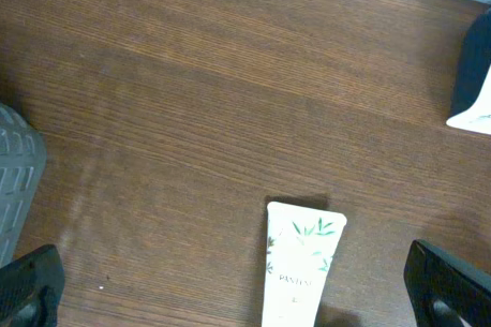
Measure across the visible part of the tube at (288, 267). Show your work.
Physical size ~ 5.8 cm
Endpoints: (266, 266), (328, 269)
Apparent size = sqrt((328 - 266)**2 + (269 - 266)**2) = 62 px
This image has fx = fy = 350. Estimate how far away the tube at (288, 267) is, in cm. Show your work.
Depth = focal length * physical size / apparent size = 350 * 5.8 / 62 = 32.7 cm
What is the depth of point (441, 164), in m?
0.36
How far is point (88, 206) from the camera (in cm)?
35.3
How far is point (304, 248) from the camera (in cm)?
32.8
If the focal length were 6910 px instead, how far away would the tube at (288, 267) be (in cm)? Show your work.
Depth = focal length * physical size / apparent size = 6910 * 5.8 / 62 = 646.4 cm
